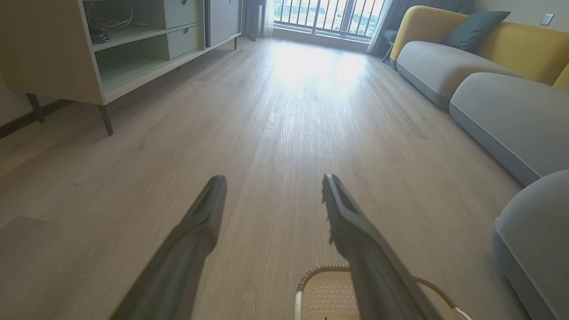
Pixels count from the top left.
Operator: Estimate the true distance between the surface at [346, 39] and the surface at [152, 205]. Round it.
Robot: 139 in
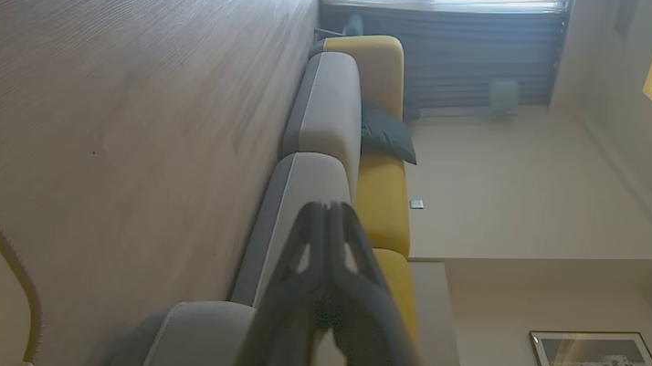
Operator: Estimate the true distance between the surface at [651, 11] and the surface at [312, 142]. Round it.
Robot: 111 in
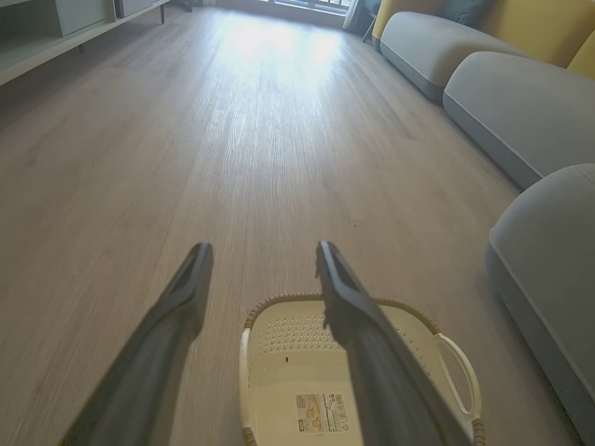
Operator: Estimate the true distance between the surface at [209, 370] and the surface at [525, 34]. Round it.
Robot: 94 in
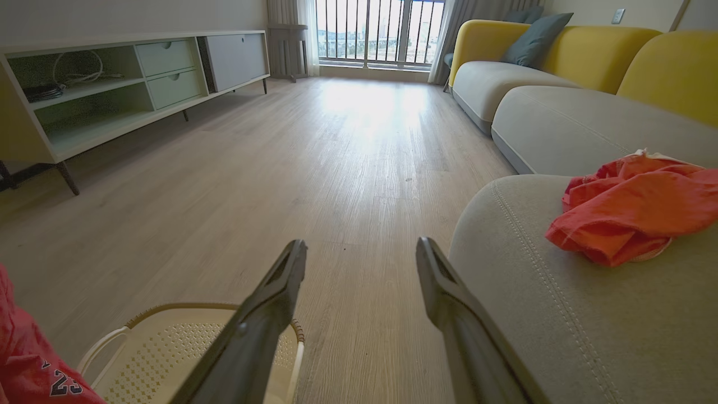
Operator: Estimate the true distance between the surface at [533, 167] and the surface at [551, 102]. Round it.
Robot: 11 in
